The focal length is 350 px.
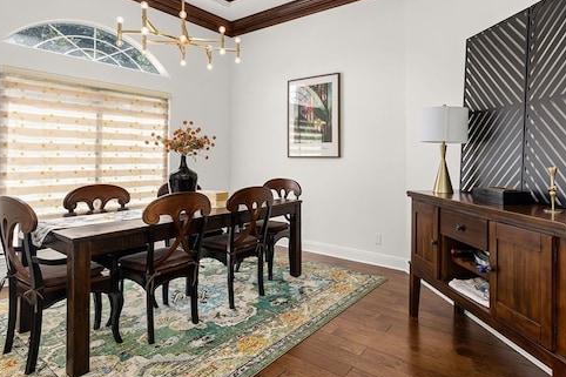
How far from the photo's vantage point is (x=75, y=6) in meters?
3.66

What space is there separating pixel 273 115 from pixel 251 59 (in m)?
0.97

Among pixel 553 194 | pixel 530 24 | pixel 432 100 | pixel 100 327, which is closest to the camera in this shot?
pixel 553 194

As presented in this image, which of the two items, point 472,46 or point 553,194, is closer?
point 553,194

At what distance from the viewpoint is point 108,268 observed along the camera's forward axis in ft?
8.45

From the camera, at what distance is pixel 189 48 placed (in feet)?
15.7

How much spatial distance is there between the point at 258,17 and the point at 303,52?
0.96 meters

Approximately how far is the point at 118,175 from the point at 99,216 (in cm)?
165

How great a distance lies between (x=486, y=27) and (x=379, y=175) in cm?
191

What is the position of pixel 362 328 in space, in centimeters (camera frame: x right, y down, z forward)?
(58, 100, 255)

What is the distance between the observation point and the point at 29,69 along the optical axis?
3.37m

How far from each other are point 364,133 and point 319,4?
5.92 ft

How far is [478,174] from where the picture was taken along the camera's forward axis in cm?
256

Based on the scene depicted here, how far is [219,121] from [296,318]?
345 cm

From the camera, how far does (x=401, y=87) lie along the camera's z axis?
3.81 metres

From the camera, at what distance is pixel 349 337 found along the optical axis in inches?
95.6

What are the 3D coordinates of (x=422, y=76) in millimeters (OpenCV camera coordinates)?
(1398, -1123, 3416)

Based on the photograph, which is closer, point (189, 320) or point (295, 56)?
point (189, 320)

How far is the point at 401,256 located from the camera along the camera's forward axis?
3.89 metres

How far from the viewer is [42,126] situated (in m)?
3.53

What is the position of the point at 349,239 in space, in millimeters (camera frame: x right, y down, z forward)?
(827, 618, 4339)

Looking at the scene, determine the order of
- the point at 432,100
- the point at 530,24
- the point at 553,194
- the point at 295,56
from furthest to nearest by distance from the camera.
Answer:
the point at 295,56 → the point at 432,100 → the point at 530,24 → the point at 553,194

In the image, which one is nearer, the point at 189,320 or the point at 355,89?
the point at 189,320
